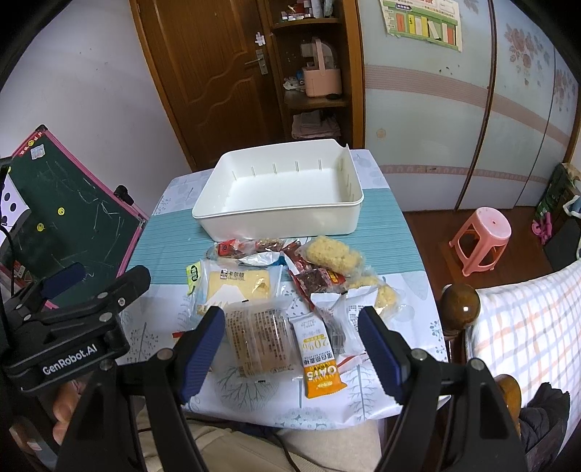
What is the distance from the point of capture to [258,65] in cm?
106.6

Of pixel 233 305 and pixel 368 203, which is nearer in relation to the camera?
pixel 233 305

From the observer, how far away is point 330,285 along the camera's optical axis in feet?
1.091

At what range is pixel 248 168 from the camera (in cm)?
55.2

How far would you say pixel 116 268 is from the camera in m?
0.621

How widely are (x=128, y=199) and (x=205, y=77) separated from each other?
1068 millimetres

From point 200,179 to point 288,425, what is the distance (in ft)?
2.190

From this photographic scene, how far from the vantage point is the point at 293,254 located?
375mm

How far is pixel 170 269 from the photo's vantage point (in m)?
0.425

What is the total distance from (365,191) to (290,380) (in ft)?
1.353

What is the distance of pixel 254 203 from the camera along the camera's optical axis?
0.506 meters

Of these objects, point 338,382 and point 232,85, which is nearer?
point 338,382

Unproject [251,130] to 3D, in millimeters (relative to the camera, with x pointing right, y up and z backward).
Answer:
(-295, 894, -1474)

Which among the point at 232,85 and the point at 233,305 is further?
the point at 232,85

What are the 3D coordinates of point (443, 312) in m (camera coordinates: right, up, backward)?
(0.343, -0.142, -0.400)

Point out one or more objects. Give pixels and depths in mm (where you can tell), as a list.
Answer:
- empty white bin (280, 214): 365 mm
- bench (167, 251): 460 mm
- clear cracker packet (259, 336)

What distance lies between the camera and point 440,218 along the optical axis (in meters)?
1.217

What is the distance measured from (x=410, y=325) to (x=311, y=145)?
44.1cm
